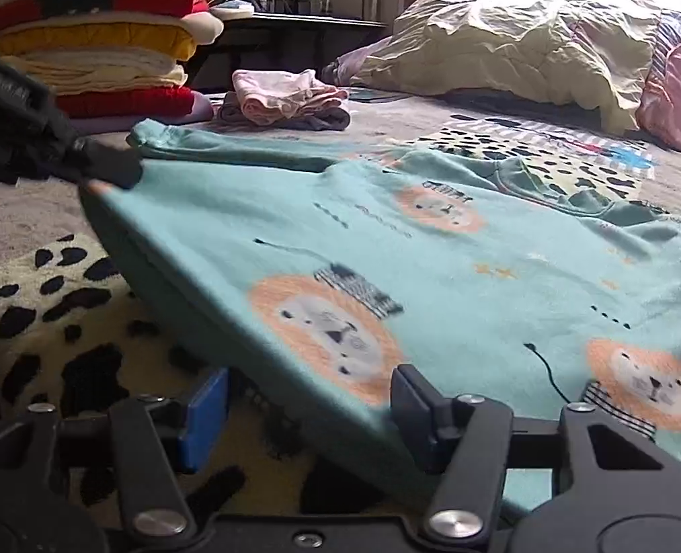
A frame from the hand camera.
### Tell me how far into the scene the point at (289, 11) sits, measured from the camera. Answer in a sentence.
Its depth is about 212.6 cm.

### What's the distance from my viewpoint to the point at (117, 237)? Answer in a sentence.
It's roughly 19.2 cm from the lens.

### Estimate the true distance between the point at (409, 442) and the point at (472, 336). Tell me briefly.
~9.8 cm

### What depth would a depth sensor at the camera report for the point at (319, 24)? Answer in a sentence.
I'd estimate 183.6 cm.

### Can you measure the point at (117, 237) to the point at (319, 24)? Tell me briefly.
Roughly 192.0 cm.

